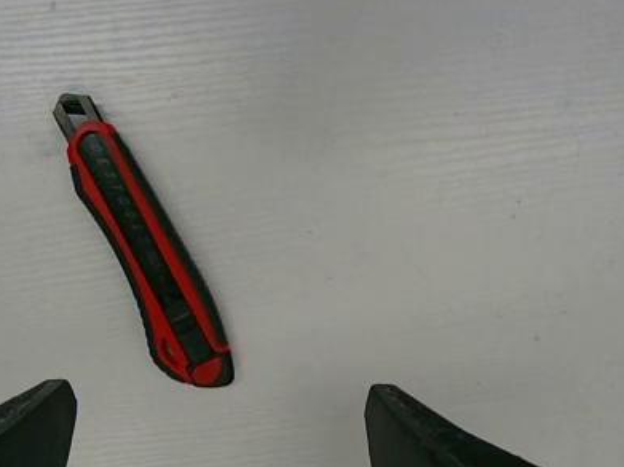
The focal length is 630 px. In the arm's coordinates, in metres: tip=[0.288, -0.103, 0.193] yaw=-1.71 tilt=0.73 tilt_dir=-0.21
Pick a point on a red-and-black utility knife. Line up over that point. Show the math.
Red-and-black utility knife: at (189, 346)
Going straight down, the gripper lands at: (210, 307)
Offset right in the image ~ -0.012 m
Offset up in the image ~ -0.019 m
Image right, in the arm's axes = (cos(yaw), sin(yaw)) = (cos(-1.71), sin(-1.71)) = (-0.139, -0.990)
Image up, in the arm's axes = (-sin(yaw), cos(yaw)) = (0.990, -0.139)
Move = offset right * image right + offset up * image up = -0.012 * (-0.139, -0.990) + (-0.019) * (0.990, -0.139) = (-0.017, 0.015) m
Target = tip + move = (0.288, -0.103) + (-0.017, 0.015) = (0.271, -0.088) m
Distance to move = sqrt((-0.017)**2 + 0.015**2) = 0.023 m
Lined up to begin with (within 0.02 m)? 0.023 >= 0.02, so no
